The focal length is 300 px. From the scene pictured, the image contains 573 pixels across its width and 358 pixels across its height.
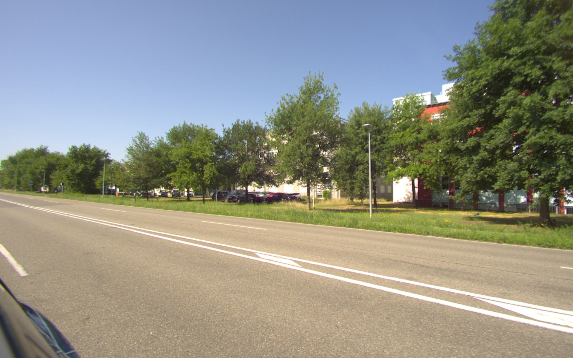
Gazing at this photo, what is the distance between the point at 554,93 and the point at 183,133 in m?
41.0

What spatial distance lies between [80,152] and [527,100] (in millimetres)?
73840

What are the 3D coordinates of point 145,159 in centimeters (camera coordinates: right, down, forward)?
(-1952, -255, 4245)

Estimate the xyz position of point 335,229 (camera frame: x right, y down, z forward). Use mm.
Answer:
(2150, 2012, 11915)

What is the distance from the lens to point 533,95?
45.5 ft

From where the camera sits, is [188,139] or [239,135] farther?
[188,139]

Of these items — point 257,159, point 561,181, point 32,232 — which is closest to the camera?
point 32,232

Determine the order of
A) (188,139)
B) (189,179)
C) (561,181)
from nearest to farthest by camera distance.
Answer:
(561,181) → (189,179) → (188,139)

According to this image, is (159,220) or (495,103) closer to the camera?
(159,220)

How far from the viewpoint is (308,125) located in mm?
20608

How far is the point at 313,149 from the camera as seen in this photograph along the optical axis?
23.7 meters

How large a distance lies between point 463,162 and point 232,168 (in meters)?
25.5

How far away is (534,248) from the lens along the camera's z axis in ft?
26.9

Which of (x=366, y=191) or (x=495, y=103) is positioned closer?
(x=495, y=103)

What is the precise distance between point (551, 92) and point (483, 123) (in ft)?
17.1

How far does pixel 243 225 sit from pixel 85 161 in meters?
67.6

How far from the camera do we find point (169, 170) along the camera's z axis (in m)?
51.7

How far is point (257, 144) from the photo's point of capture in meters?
37.6

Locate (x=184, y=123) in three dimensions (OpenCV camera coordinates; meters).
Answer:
(-15.48, -8.31, 47.09)

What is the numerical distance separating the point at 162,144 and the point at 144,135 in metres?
4.56

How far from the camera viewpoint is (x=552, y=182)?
12.8 meters

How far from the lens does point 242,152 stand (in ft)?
118

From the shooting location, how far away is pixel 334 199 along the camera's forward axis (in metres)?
47.8
